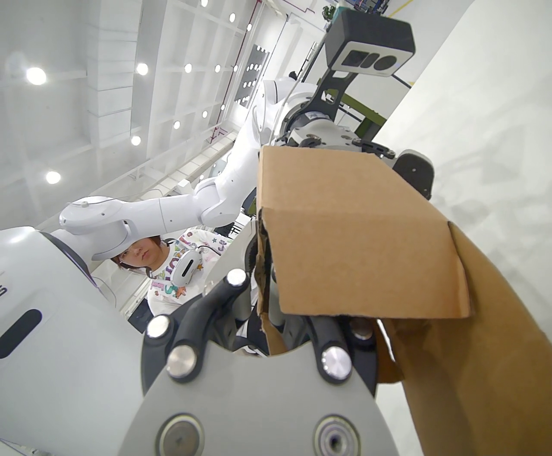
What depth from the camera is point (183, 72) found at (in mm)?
4435

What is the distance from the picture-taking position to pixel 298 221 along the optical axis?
0.08m

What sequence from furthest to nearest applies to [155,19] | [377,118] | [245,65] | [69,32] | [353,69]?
[245,65], [155,19], [69,32], [377,118], [353,69]

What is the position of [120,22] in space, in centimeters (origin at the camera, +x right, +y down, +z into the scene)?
(-259.2, -326.2, 311.9)

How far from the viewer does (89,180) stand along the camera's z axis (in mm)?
3817

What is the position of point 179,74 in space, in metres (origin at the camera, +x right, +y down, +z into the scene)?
(-2.102, -3.145, 4.423)

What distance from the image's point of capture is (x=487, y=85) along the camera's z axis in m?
0.22

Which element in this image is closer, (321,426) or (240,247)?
(321,426)

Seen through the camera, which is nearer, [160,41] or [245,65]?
[160,41]

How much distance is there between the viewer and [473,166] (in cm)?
20.3

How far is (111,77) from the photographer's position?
3444 millimetres

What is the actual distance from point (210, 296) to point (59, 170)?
4.90 meters

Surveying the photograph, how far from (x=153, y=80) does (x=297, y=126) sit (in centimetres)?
512.7

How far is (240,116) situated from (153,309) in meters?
6.13

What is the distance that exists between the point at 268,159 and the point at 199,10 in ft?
19.32

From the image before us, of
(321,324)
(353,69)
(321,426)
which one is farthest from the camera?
(353,69)

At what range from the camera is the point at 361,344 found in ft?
0.21

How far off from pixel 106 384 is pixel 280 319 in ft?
1.32

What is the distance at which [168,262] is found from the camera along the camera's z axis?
808mm

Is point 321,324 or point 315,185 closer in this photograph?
point 321,324

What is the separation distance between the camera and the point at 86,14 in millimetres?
2673

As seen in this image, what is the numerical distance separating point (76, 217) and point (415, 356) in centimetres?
54.9

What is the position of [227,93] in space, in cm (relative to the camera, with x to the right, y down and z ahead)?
(-135.4, -356.9, 587.9)
